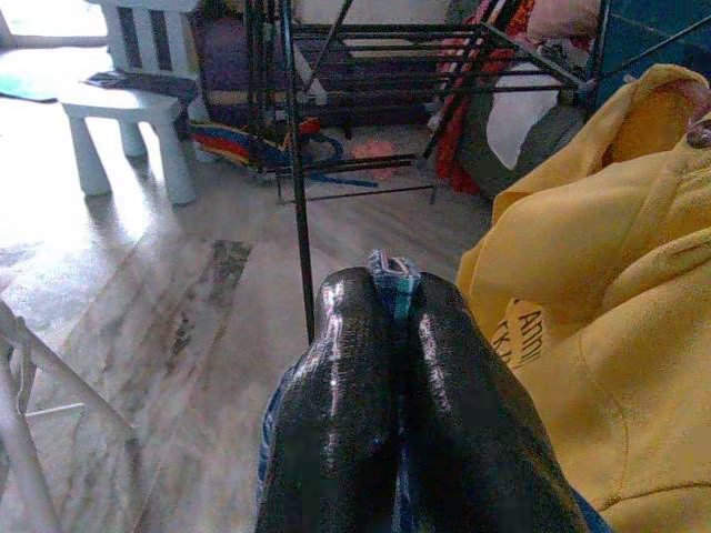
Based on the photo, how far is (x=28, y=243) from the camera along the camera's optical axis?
104.6cm

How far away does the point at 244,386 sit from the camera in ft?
2.776

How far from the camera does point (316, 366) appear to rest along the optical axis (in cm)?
6.4

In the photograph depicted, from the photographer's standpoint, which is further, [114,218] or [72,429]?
[114,218]

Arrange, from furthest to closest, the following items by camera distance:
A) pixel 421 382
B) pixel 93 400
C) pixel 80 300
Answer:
1. pixel 80 300
2. pixel 93 400
3. pixel 421 382

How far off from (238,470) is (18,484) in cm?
37.4

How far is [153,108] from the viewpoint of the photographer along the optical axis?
1.052 m

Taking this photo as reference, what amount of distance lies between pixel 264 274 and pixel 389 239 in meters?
0.349

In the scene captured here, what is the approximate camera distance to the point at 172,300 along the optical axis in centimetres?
97.5

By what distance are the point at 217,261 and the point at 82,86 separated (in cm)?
54.6

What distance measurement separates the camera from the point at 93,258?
1.038 metres

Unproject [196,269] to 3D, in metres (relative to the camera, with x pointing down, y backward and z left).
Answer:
(0.009, -1.047, 0.379)

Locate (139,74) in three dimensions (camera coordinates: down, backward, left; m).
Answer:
(-0.497, -1.171, 0.574)

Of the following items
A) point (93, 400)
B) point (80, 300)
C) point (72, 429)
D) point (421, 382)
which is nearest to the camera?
point (421, 382)

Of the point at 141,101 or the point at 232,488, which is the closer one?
the point at 232,488

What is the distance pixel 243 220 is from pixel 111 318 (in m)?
0.406

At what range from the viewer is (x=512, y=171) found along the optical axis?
1124mm

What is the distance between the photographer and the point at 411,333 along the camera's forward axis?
75 millimetres

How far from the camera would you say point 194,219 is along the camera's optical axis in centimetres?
117.4

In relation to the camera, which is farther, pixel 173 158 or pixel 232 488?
pixel 173 158

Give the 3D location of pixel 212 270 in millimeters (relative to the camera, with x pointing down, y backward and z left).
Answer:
(12, -1053, 342)

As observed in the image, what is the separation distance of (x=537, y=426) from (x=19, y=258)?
48.72 inches
